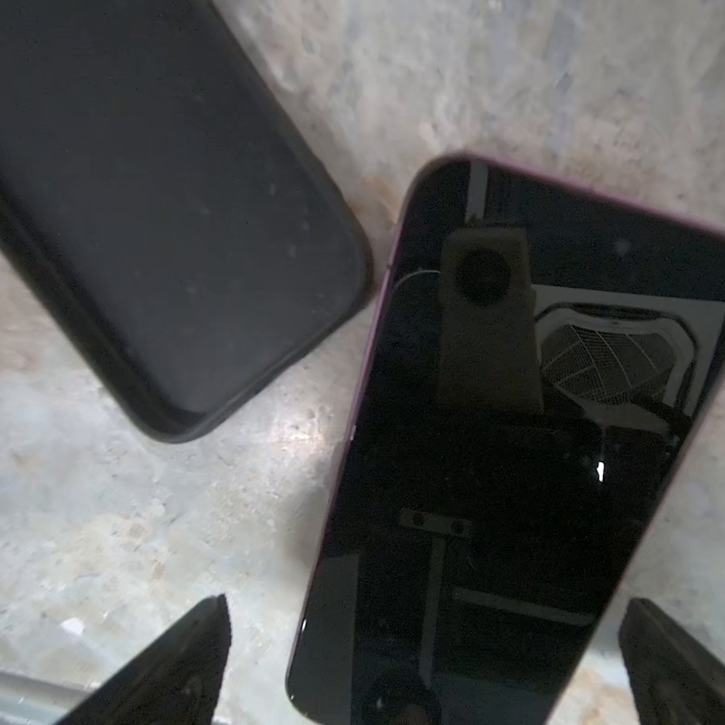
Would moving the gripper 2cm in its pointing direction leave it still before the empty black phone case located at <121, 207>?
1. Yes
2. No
1
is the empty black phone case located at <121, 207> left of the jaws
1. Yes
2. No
1
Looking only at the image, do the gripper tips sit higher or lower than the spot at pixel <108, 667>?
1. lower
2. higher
2
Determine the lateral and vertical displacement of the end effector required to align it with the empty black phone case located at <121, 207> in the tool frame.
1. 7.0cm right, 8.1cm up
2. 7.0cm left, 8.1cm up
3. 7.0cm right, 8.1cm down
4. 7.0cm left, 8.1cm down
2
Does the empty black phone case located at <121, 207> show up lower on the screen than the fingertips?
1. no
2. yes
1
